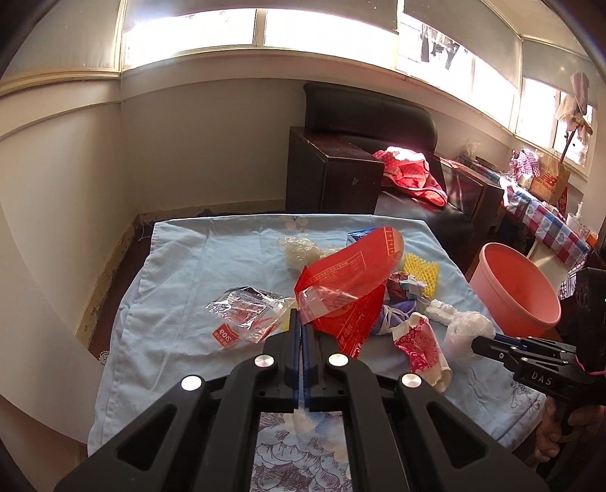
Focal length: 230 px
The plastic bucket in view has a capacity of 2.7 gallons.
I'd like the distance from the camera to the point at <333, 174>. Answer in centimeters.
~61.8 cm
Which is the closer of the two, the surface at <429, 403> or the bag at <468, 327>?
The surface at <429, 403>
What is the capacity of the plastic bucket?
The plastic bucket has a capacity of 2.7 gallons.
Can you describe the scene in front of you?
A pile of wrappers and plastic packaging lies on a light blue cloth, with my black gripper reaching in from the bottom. Behind it are a dark leather-look armchair, a pinkish bucket and a side table with a checked cloth. Bright windows run along the top of the wall.
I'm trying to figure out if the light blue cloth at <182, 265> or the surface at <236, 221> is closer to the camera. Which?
The light blue cloth at <182, 265>
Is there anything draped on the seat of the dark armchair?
Yes, a red cloth.
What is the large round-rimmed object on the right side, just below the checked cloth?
A pinkish-orange plastic bucket.
